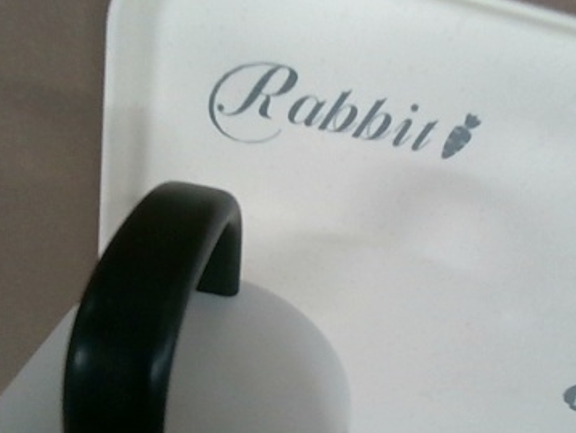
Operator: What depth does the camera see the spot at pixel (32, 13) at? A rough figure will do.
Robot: 21cm
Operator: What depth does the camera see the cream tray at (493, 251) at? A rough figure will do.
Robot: 22cm
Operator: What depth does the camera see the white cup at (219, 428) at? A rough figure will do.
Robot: 12cm
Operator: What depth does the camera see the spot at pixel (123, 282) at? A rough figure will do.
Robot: 11cm
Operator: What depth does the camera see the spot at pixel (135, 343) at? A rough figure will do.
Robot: 10cm
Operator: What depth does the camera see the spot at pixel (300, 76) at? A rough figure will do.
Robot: 20cm
